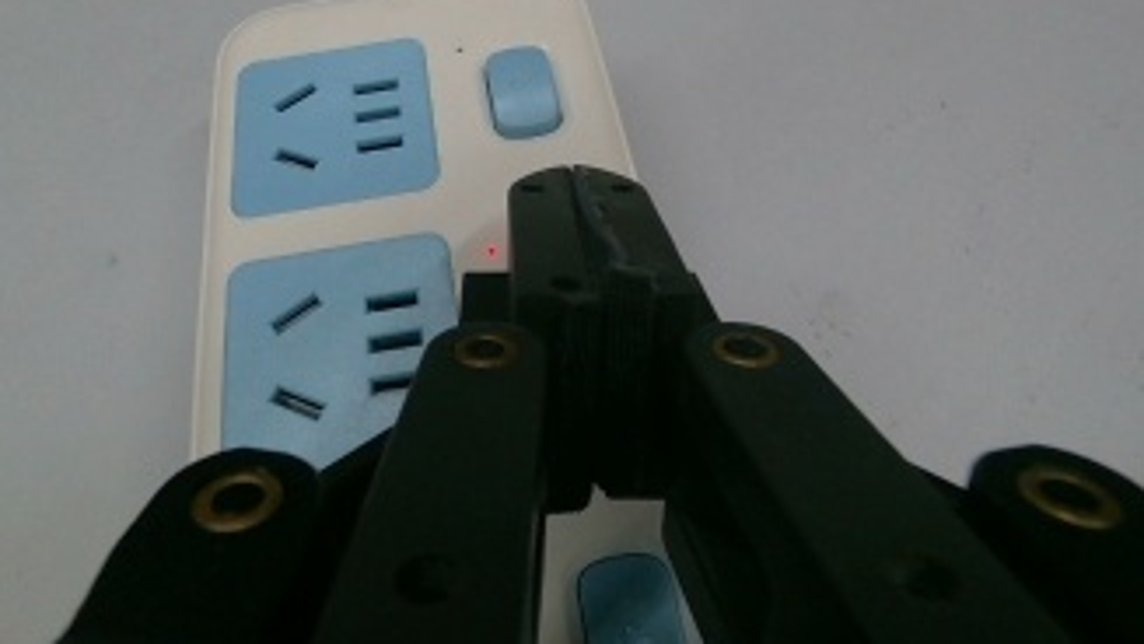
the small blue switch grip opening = 0.5 in
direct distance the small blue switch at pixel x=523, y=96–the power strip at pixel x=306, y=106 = 1.5 in
